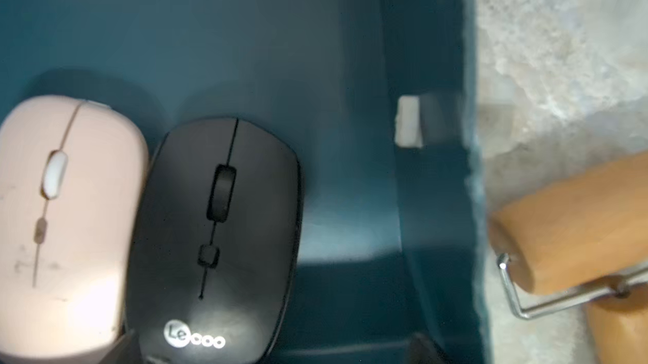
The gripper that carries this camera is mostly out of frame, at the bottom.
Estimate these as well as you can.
Give the fingertip-relative position of the roller @ (613,218), gripper frame. A rough figure will do. Write numbers in words.
Answer:
Right: one hundred millimetres, then up: twenty-five millimetres, then forward: twenty-six millimetres.
Horizontal and vertical move so the jaws point at the pink mouse @ (50,233)? A rough figure will do. Write numbers in words.
Answer:
Left: eighty-two millimetres, then up: twelve millimetres.
what depth is the pink mouse @ (50,233) at
A rough figure will do. Write numbers in words.
Answer:
One hundred twenty millimetres.
how far forward along the gripper's axis is the black mouse @ (216,244) relative to the finger tips
A rough figure will do. Write numbers in words.
Answer:
Thirty-one millimetres.
How far left or right should I steer the arm to line up with the black mouse @ (216,244)? A rough figure will do. Write numbers in words.
Answer:
Left: twenty-four millimetres.
